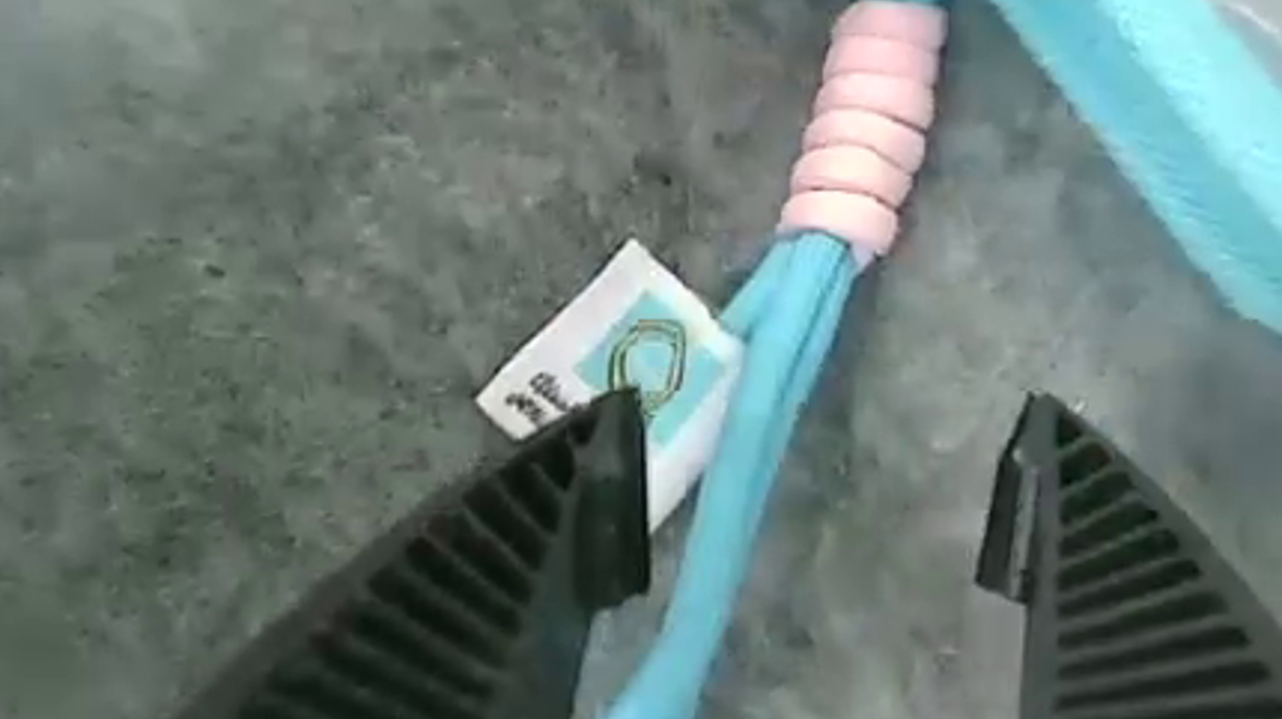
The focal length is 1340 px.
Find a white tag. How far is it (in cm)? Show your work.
Position in the image: (636, 326)
Endpoints: (555, 319), (703, 466)
Span in pixels = sqrt((703 - 555)^2 + (466 - 319)^2) = 209 px
Real span: about 2.7 cm
Depth = focal length * real span / span in pixels = 1340 * 2.7 / 209 = 17.3 cm
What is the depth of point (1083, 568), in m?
0.107
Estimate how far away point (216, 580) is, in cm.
17.1
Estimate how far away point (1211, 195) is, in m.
0.148
